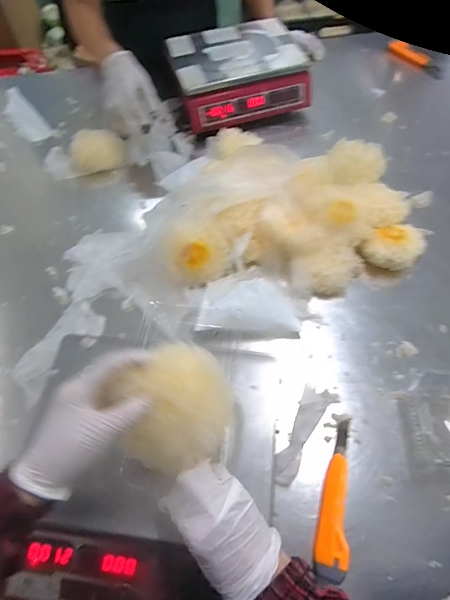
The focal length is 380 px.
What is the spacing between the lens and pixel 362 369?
60.1 centimetres

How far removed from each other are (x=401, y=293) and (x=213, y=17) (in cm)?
102.7

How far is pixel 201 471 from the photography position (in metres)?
0.341

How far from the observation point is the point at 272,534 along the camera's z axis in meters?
0.331

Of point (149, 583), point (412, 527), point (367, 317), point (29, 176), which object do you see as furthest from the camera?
point (29, 176)

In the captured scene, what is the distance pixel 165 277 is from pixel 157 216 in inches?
5.04

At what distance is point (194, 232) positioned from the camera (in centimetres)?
64.6

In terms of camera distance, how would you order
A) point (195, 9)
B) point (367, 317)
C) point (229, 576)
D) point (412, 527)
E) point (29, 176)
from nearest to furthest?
point (229, 576), point (412, 527), point (367, 317), point (29, 176), point (195, 9)

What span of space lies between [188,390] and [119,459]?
0.481ft

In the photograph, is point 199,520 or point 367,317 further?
point 367,317

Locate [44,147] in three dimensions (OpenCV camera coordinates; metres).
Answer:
(-0.431, -0.364, 0.900)

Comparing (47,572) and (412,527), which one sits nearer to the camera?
(47,572)

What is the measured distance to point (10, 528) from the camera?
301 mm

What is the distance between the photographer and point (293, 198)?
0.686 m

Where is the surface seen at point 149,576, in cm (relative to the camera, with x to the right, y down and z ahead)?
(-8.4, 30.5, 41.5)

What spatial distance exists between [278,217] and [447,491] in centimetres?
47.7

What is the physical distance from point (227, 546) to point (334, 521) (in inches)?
8.87

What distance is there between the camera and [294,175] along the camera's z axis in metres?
0.710

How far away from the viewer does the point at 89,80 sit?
37.45 inches

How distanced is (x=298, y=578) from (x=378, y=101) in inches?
40.50

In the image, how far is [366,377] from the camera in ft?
1.946

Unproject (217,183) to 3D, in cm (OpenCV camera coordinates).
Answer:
(-1.2, -20.1, 64.9)
